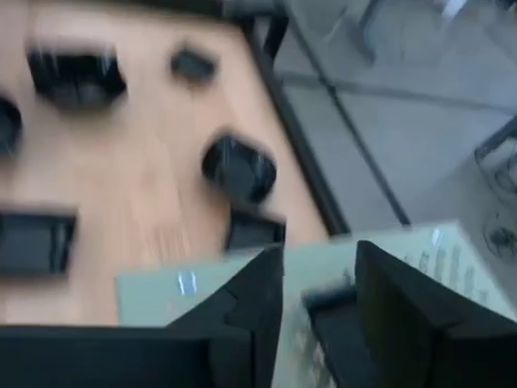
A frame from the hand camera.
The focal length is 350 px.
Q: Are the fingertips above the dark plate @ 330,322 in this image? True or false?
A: True.
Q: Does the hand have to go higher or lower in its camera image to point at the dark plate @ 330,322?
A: Go down to aim at the dark plate @ 330,322.
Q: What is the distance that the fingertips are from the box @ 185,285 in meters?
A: That's about 0.078m.
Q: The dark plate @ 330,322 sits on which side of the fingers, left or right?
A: Right, that's it.
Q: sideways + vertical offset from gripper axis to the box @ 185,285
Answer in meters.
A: To center the box @ 185,285 on the tool axis, the gripper moves 0.055m to the left and 0.038m down.
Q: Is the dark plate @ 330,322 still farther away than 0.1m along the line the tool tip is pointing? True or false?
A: False.
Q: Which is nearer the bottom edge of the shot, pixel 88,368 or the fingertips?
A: Pixel 88,368 is closer to the bottom edge than the fingertips.
